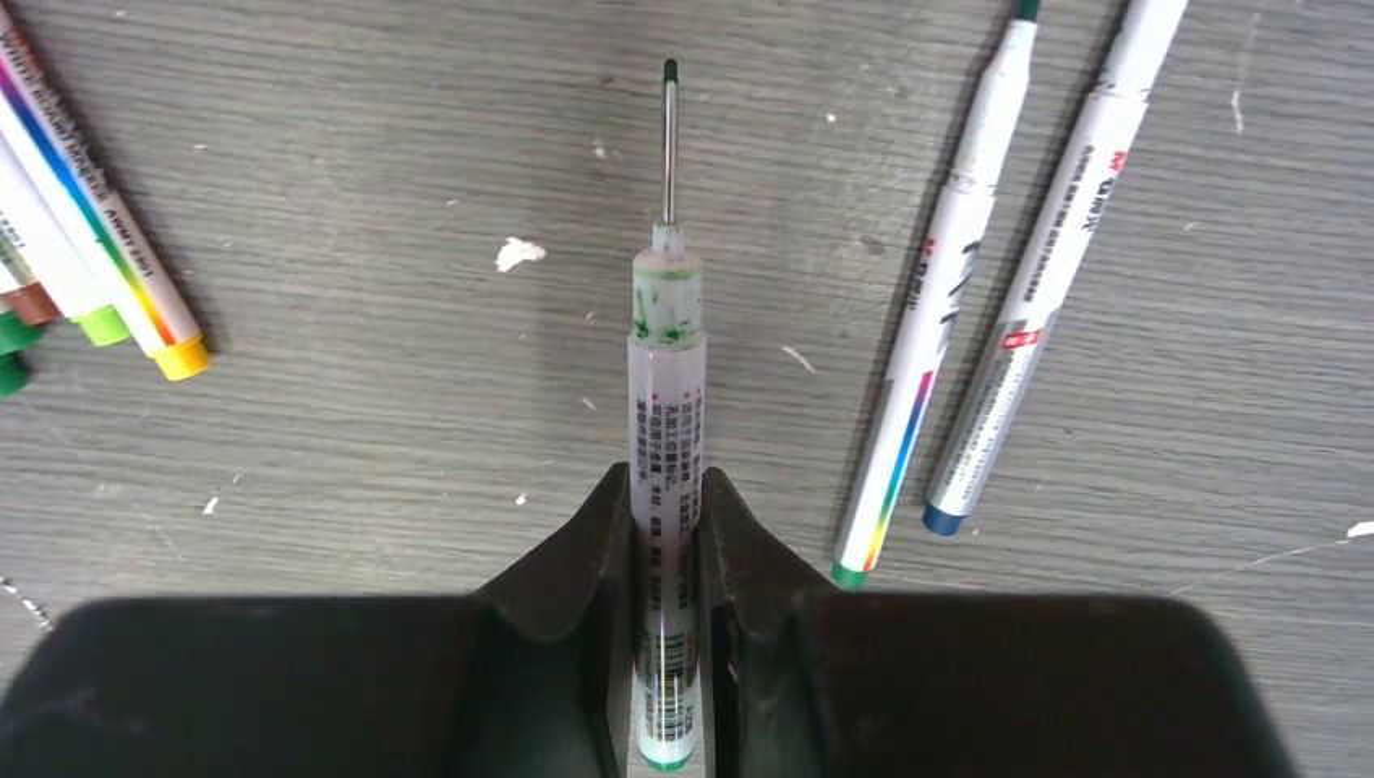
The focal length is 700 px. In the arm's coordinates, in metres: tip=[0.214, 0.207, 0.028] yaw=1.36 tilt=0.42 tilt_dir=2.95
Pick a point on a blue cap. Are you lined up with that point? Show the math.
Blue cap: pixel (942, 522)
Spot straight below the gripper: (664, 482)
Error right in the image: about 0.065 m
Error up in the image: about -0.019 m
Image right, in the arm's axes = (cos(yaw), sin(yaw)) = (cos(1.36), sin(1.36)) = (0.209, 0.978)
Image up, in the arm's axes = (-sin(yaw), cos(yaw)) = (-0.978, 0.209)
Move = error right * image right + error up * image up = 0.065 * (0.209, 0.978) + (-0.019) * (-0.978, 0.209) = (0.032, 0.060) m
New position = tip + move = (0.214, 0.207) + (0.032, 0.060) = (0.246, 0.267) m
Length of the move = sqrt(0.032^2 + 0.060^2) = 0.068 m
Lined up (within 0.02 m)? 0.068 >= 0.02, so no
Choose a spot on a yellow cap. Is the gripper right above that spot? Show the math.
Yellow cap: pixel (183, 357)
Spot straight below the gripper: (664, 482)
Error right in the image: about -0.102 m
Error up in the image: about 0.025 m
Image right, in the arm's axes = (cos(yaw), sin(yaw)) = (cos(1.36), sin(1.36)) = (0.209, 0.978)
Image up, in the arm's axes = (-sin(yaw), cos(yaw)) = (-0.978, 0.209)
Move = error right * image right + error up * image up = -0.102 * (0.209, 0.978) + 0.025 * (-0.978, 0.209) = (-0.046, -0.095) m
New position = tip + move = (0.214, 0.207) + (-0.046, -0.095) = (0.168, 0.112) m
Length of the move = sqrt((-0.046)^2 + (-0.095)^2) = 0.106 m
Lined up (within 0.02 m)? 0.106 >= 0.02, so no
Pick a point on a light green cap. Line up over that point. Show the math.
Light green cap: pixel (102, 324)
Spot straight below the gripper: (664, 482)
Error right in the image: about -0.116 m
Error up in the image: about 0.034 m
Image right, in the arm's axes = (cos(yaw), sin(yaw)) = (cos(1.36), sin(1.36)) = (0.209, 0.978)
Image up, in the arm's axes = (-sin(yaw), cos(yaw)) = (-0.978, 0.209)
Move = error right * image right + error up * image up = -0.116 * (0.209, 0.978) + 0.034 * (-0.978, 0.209) = (-0.057, -0.106) m
New position = tip + move = (0.214, 0.207) + (-0.057, -0.106) = (0.157, 0.101) m
Length of the move = sqrt((-0.057)^2 + (-0.106)^2) = 0.120 m
Lined up to begin with (within 0.02 m)? 0.120 >= 0.02, so no
